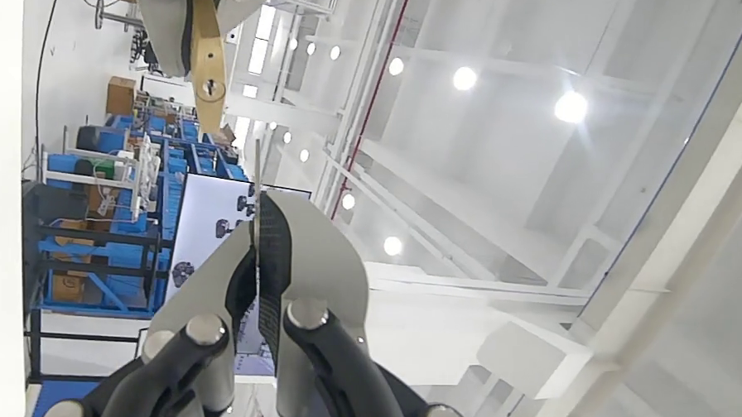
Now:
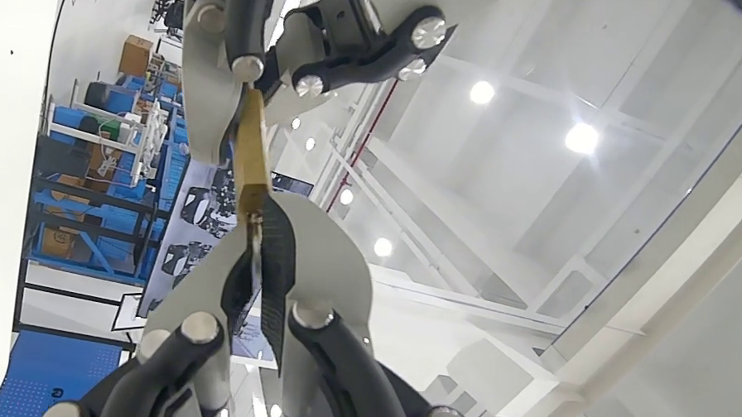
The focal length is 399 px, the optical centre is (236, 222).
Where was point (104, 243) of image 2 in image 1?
[114, 281]
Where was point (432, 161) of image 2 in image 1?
[427, 153]
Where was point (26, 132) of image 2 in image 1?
[8, 164]
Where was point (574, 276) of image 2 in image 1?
[588, 245]
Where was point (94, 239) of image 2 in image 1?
[104, 279]
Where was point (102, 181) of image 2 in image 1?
[103, 221]
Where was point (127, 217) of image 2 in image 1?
[133, 252]
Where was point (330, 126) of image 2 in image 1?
[321, 134]
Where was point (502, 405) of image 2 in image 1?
[539, 387]
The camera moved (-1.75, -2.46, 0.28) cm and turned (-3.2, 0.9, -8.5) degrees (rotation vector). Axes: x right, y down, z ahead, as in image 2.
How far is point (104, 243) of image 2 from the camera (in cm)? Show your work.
Same point in image 1: (114, 281)
Lens distortion: small
Corrected for the turn = (114, 281) rotated by (3.2, -0.9, 8.5) degrees = (102, 240)
Disparity in y = 240 - 243 = -3 px, too small to triangulate
Estimated depth ≈ 263.1 cm
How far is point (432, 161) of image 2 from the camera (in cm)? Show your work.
Same point in image 1: (427, 153)
Lens distortion: small
Corrected for the turn = (427, 153) rotated by (3.2, -0.9, 8.5) degrees = (431, 159)
Disparity in y = 159 - 161 = -2 px, too small to triangulate
Estimated depth ≈ 586.8 cm
